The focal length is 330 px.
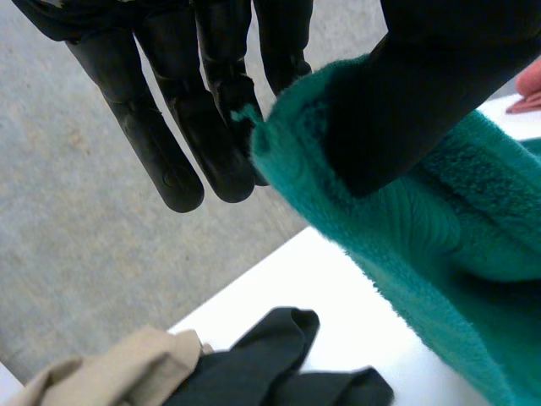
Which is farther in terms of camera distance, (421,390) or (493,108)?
(493,108)

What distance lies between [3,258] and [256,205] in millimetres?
471

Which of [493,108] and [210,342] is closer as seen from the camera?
[210,342]

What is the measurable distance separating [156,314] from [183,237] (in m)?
0.167

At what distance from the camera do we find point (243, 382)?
1.118 ft

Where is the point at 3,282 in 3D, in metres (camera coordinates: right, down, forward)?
(-0.465, 0.133, 0.572)

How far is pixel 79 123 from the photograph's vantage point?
0.594 m

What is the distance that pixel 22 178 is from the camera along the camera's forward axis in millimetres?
571

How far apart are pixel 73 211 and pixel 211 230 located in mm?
260

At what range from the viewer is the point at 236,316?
0.574 metres

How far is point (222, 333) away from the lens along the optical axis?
546mm

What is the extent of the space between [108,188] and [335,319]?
47.1cm

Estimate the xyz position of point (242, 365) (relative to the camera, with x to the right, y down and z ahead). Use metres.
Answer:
(-0.032, 0.177, 0.366)

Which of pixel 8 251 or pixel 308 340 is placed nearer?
pixel 308 340

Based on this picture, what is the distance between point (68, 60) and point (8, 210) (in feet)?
0.923

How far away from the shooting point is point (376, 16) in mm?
799

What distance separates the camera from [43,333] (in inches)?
23.69

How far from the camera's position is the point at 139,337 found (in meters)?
0.392

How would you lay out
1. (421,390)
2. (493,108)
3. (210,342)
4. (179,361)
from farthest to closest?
(493,108) > (210,342) > (179,361) > (421,390)

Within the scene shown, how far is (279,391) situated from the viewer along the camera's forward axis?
313 mm

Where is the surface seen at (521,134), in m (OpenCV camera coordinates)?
(0.450, -0.129, 0.592)

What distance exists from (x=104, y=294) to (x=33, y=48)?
0.453m

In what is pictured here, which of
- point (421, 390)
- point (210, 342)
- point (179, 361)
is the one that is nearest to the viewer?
point (421, 390)
